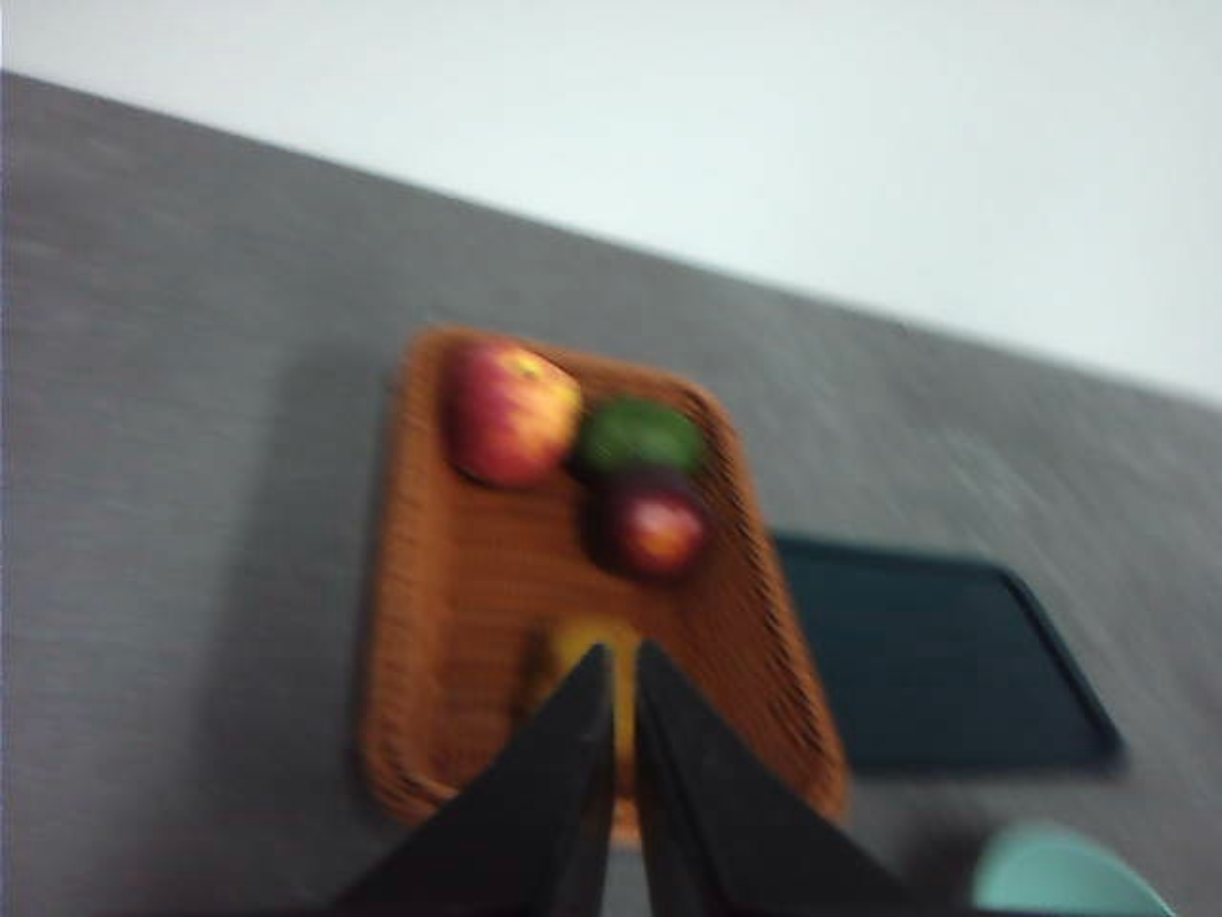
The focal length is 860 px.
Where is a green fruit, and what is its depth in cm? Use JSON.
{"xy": [631, 430], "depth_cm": 48.5}
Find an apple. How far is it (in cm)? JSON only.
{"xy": [510, 402], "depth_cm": 44.4}
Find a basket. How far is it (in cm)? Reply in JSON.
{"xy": [482, 562], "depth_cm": 43.9}
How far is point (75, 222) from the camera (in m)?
0.531
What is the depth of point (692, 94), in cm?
71.2
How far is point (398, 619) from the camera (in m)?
0.344
